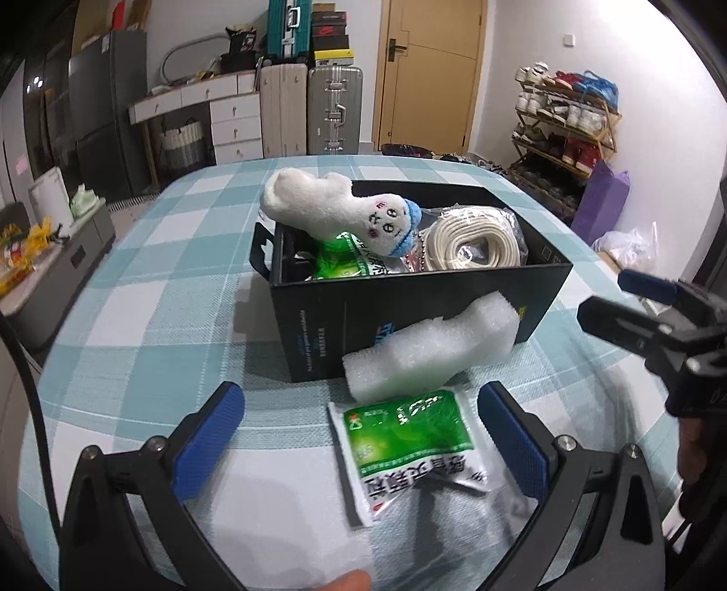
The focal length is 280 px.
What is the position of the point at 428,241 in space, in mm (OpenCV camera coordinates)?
(43, -40, 176)

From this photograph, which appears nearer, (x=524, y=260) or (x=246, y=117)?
(x=524, y=260)

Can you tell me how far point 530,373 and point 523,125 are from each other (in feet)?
6.12

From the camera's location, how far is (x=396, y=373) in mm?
127

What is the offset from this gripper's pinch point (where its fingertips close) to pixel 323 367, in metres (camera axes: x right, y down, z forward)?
(-0.021, 0.001, 0.019)

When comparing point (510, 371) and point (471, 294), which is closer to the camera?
point (471, 294)

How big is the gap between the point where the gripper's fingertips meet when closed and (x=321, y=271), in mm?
61

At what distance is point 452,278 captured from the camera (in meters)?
0.12

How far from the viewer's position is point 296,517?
10.1cm

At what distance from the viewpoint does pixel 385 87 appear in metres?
1.78

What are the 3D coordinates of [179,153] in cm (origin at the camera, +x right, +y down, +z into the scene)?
(-124.5, -101.5, 140.0)

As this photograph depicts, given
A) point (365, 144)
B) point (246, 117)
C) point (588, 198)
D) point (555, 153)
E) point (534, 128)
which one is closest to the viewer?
point (588, 198)

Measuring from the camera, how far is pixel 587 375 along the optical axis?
0.545ft

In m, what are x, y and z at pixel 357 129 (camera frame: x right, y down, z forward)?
(-0.028, -1.147, 1.604)

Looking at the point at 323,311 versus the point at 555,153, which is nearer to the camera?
the point at 323,311

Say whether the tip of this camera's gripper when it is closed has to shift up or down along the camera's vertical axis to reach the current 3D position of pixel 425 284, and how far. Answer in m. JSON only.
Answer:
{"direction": "up", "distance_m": 0.043}

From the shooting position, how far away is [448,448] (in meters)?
0.12

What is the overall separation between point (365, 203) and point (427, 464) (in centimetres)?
13.6

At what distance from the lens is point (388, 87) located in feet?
5.81

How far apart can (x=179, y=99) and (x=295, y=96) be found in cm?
79.8

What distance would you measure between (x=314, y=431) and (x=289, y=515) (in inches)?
1.92

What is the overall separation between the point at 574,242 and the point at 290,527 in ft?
1.55

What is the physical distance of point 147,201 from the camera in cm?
142.7

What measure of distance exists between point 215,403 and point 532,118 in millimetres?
1932

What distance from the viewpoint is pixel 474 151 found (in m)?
2.24

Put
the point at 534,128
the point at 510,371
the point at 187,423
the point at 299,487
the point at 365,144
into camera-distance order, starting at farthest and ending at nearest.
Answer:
the point at 365,144
the point at 534,128
the point at 510,371
the point at 299,487
the point at 187,423

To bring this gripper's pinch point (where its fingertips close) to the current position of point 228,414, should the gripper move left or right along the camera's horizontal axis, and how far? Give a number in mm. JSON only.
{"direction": "left", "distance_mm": 53}
